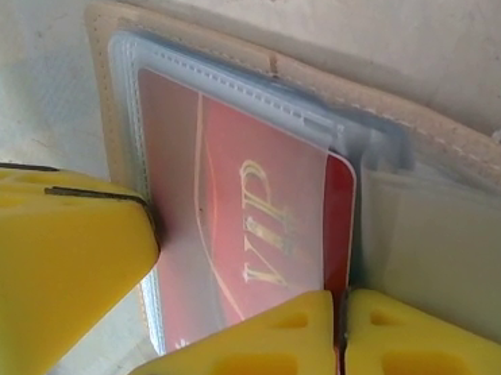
Q: can u tell if the red credit card at pixel 254,204 is left or right of gripper
Tell me briefly.
A: Left!
Q: How much up-down offset separates the red credit card at pixel 254,204 from the TCP's approach line in the tool frame? In cm, please. Tell me briefly.
A: Looks like 1.1 centimetres up.
Q: gripper pushed 4 centimetres where it points... still short of the red credit card at pixel 254,204? (yes/no)
A: no
